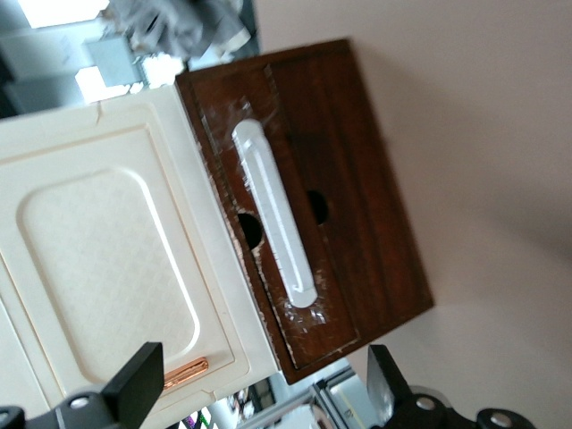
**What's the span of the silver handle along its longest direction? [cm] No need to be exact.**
21

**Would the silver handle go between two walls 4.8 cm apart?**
Yes.

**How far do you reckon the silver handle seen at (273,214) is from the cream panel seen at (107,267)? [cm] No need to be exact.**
17

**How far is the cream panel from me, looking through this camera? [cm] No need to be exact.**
34

